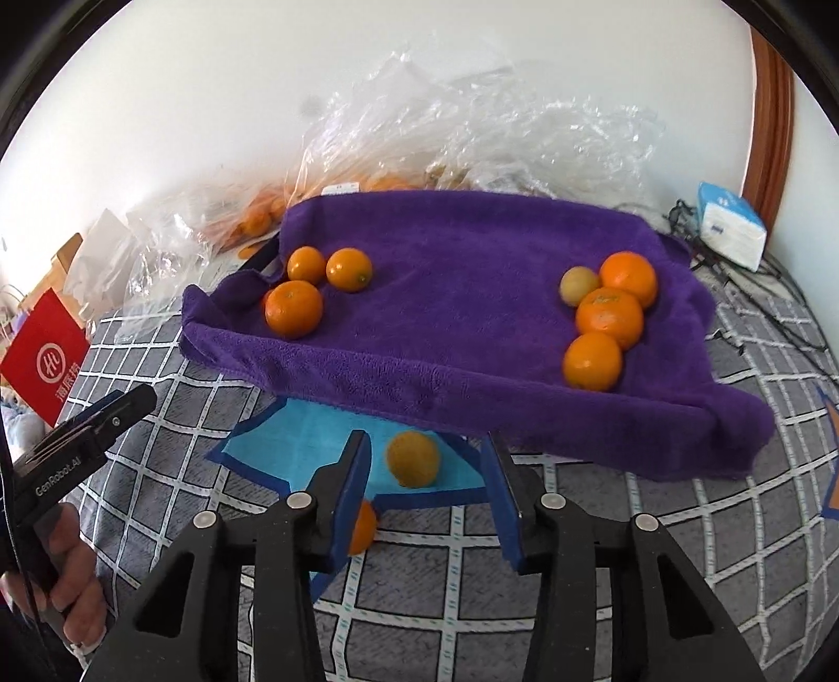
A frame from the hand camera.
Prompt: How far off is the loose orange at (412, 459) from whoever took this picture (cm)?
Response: 13 centimeters

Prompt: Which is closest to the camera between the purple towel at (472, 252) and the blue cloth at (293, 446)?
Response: the blue cloth

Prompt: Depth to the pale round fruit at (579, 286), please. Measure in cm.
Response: 18 centimeters

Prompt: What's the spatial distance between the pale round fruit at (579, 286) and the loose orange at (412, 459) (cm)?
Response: 14 centimeters

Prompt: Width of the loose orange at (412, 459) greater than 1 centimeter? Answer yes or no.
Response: yes

